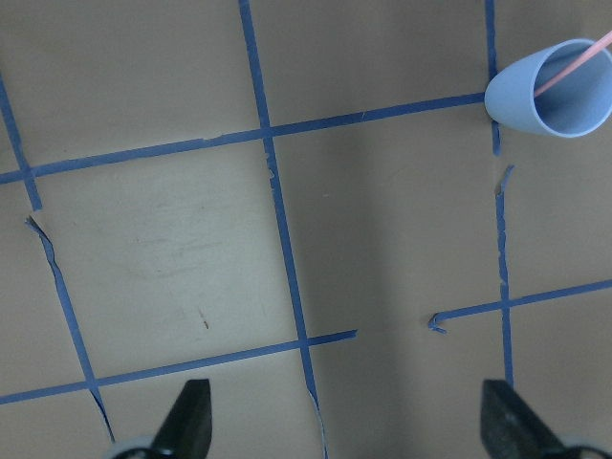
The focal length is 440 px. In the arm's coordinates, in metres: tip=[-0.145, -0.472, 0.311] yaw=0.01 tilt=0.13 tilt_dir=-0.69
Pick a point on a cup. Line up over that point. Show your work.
Cup: at (555, 91)
Spot straight below the gripper: (291, 226)
Offset right in the picture: about 0.261 m
Offset up in the picture: about 0.132 m
Picture right, in the arm's axes = (cos(yaw), sin(yaw)) = (cos(0.01), sin(0.01)) = (1.000, 0.010)
Picture up, in the arm's axes = (-sin(yaw), cos(yaw)) = (-0.010, 1.000)
Move = offset right * picture right + offset up * picture up = 0.261 * (1.000, 0.010) + 0.132 * (-0.010, 1.000) = (0.260, 0.135) m
New position = tip + move = (-0.145, -0.472) + (0.260, 0.135) = (0.115, -0.337) m
Length of the move = sqrt(0.260^2 + 0.135^2) = 0.293 m
Lined up to begin with (within 0.02 m)? 0.293 >= 0.02, so no
